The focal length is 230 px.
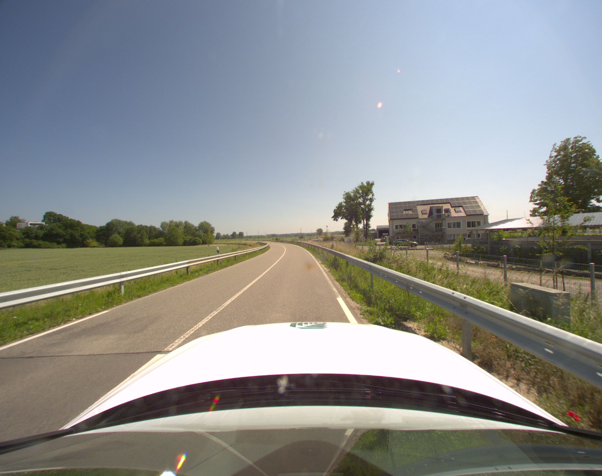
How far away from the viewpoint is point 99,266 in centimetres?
2690

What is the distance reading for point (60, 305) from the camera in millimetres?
6027

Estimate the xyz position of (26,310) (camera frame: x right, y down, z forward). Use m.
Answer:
(-7.15, 1.86, 5.77)

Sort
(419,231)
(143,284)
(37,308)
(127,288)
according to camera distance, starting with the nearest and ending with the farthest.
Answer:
(37,308) → (127,288) → (143,284) → (419,231)

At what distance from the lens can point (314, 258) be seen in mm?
18438

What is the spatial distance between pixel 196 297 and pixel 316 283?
378 centimetres

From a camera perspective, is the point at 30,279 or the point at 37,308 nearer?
the point at 37,308

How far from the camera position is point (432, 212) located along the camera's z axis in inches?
2026

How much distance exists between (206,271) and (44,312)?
6.29 meters

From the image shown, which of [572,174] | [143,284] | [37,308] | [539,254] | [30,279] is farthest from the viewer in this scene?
[572,174]

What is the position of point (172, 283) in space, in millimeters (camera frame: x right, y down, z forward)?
(-5213, 1821, 8854)

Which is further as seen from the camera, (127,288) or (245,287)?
(127,288)

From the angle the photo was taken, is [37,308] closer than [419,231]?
Yes

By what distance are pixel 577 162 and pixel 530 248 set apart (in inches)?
984

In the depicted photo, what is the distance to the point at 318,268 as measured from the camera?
38.5 feet

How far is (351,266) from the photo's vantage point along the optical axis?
1037cm

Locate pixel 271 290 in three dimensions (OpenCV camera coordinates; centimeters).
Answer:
(-104, 165, 704)

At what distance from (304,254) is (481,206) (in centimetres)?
4631

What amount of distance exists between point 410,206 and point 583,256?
41.9 meters

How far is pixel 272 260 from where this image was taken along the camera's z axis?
18.1 meters

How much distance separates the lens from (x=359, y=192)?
66451 millimetres

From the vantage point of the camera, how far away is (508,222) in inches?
784

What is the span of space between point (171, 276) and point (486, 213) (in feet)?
188
